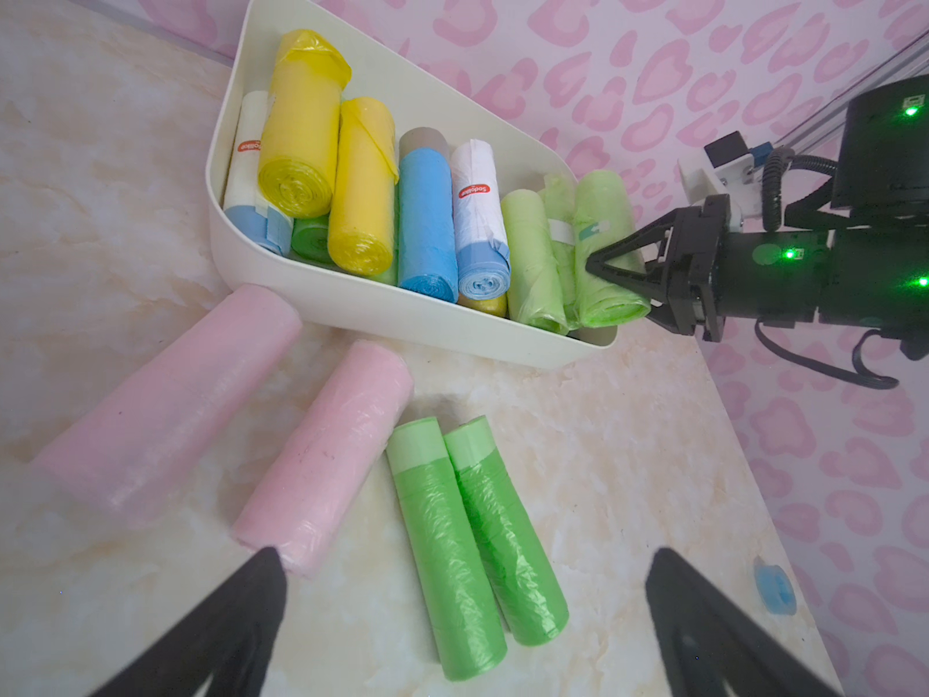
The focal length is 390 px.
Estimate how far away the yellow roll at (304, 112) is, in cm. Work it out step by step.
Actual size ≈ 12.8 cm
Edges: (290, 216), (316, 34)
Size in pixels = √((316 − 290)² + (216 − 34)²) = 184 px
Distance = focal length × actual size ÷ size in pixels = 390 × 12.8 ÷ 184 = 27.1 cm
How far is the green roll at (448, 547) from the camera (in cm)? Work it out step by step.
Actual size ≈ 3.9 cm
Edges: (414, 557), (474, 541)
Size in pixels = √((474 − 414)² + (557 − 541)²) = 62 px
Distance = focal length × actual size ÷ size in pixels = 390 × 3.9 ÷ 62 = 24.5 cm
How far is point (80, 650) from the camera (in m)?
0.174
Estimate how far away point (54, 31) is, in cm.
27.7
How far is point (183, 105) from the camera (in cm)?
30.9
